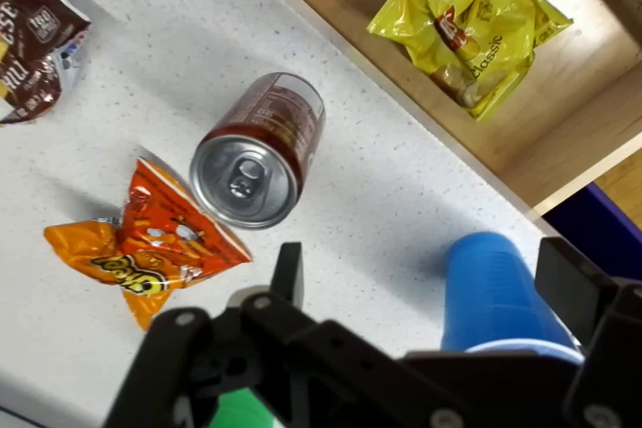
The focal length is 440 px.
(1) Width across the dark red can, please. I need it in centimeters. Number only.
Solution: 5.3
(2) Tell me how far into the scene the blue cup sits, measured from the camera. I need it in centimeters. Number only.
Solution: 27.6
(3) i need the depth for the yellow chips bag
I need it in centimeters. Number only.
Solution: 35.7
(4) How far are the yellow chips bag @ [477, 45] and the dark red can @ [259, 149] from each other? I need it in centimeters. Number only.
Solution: 23.8
